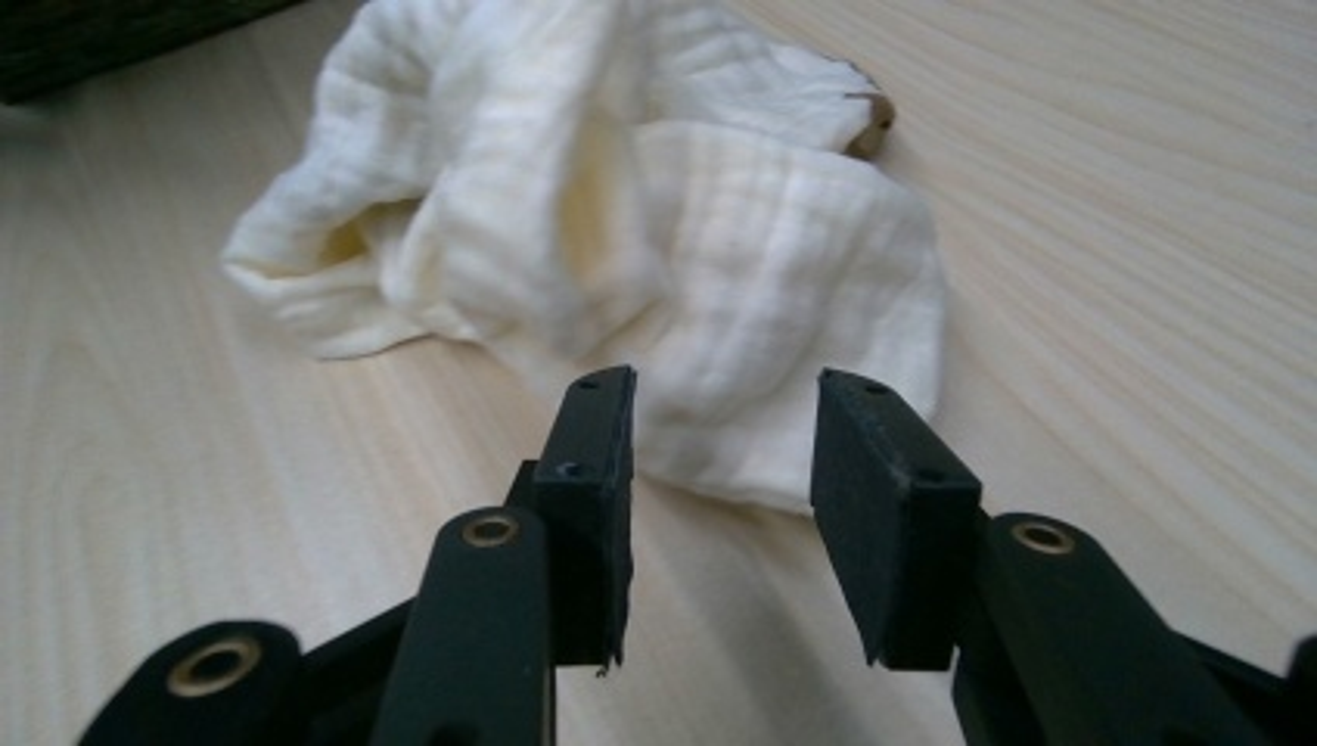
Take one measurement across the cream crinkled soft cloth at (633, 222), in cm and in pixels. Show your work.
Real size ≈ 14.7 cm
Edge pixels: (313, 106), (938, 333)
Size in the image = sqrt((938 - 313)^2 + (333 - 106)^2) = 665 px
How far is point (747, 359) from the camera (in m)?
0.11
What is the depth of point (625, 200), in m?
0.12
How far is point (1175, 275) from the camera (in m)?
0.16
